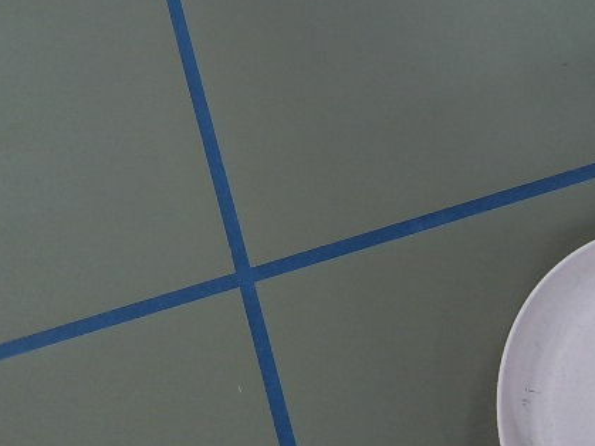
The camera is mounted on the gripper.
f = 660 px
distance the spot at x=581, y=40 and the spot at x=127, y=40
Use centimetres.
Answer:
about 33.2 centimetres
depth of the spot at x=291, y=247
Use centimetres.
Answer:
about 44.7 centimetres
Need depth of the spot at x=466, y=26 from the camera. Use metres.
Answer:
about 0.467 metres
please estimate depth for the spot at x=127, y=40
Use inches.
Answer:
about 19.4 inches
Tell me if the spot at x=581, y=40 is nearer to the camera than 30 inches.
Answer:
yes
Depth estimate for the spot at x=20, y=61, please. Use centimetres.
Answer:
about 49.8 centimetres
